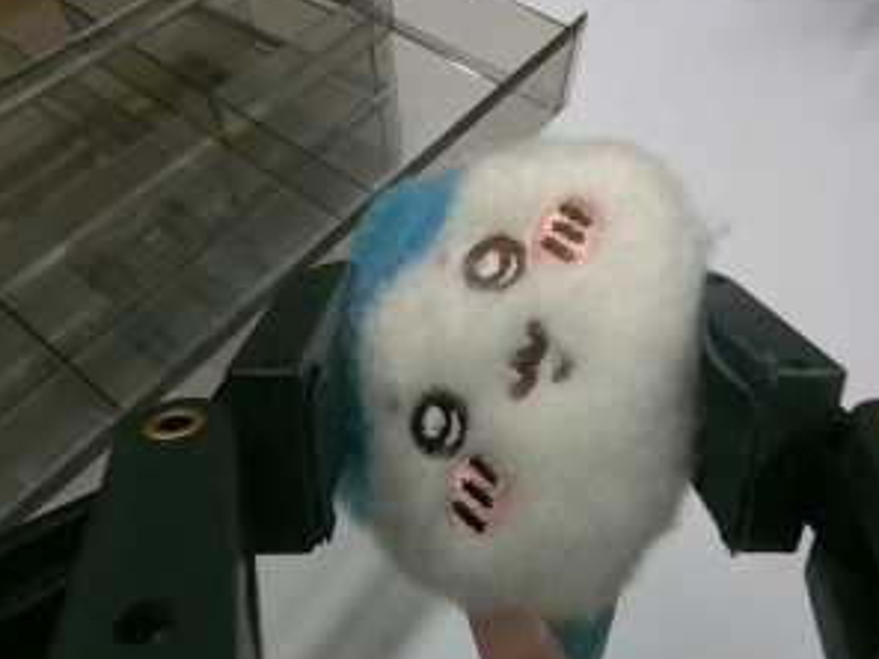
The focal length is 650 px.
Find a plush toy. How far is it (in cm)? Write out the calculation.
Location: (530, 253)
Opposite edges: (355, 398), (692, 420)
Size in pixels = √((692 − 355)² + (420 − 398)²) = 338 px
Actual size ≈ 4.8 cm
Depth = focal length × actual size / size in pixels = 650 × 4.8 / 338 = 9.2 cm
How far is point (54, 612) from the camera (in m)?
0.065
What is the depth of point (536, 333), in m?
0.088
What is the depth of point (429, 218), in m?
0.098
